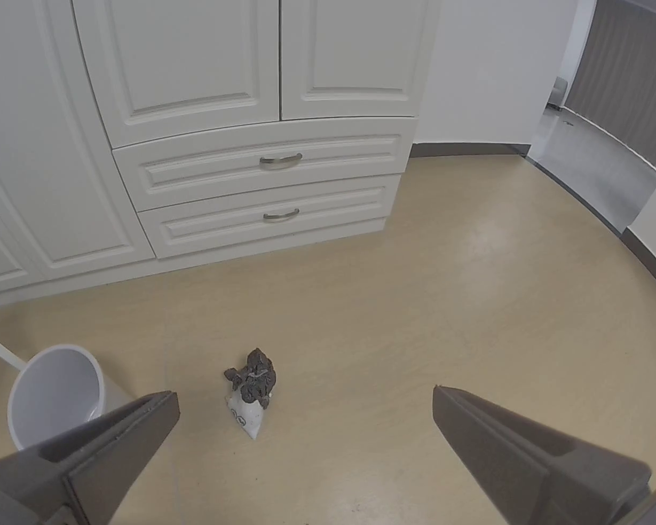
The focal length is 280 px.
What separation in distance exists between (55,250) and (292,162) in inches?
29.40

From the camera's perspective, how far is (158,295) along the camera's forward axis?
0.759 metres

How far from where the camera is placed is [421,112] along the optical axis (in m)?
1.367

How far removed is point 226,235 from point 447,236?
85.2 centimetres

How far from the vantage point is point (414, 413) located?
2.033ft

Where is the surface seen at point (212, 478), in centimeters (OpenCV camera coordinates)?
(-23.6, 46.5, 46.6)

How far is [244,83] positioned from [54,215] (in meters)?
0.602

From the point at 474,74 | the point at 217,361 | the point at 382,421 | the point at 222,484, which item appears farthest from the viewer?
the point at 474,74

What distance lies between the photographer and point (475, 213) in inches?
48.54

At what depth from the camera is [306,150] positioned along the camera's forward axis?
2.242 feet

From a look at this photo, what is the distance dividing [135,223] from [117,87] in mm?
362

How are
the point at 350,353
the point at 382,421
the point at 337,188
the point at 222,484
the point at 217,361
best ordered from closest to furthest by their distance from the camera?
the point at 222,484 < the point at 382,421 < the point at 217,361 < the point at 350,353 < the point at 337,188

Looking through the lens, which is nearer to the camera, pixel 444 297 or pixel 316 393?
pixel 316 393

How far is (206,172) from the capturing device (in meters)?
0.621

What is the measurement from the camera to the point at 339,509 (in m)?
0.459

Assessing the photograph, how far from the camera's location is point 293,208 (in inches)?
32.07

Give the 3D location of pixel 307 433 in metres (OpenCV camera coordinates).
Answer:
(-0.040, 0.387, 0.564)

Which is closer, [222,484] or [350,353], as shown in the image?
[222,484]

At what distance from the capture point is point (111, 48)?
1.125 ft

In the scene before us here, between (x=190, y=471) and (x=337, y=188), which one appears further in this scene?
(x=337, y=188)

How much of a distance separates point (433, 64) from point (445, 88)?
171 millimetres

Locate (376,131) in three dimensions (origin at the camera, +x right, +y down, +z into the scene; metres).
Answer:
(0.139, -0.358, 0.715)

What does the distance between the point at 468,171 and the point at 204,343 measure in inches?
65.50
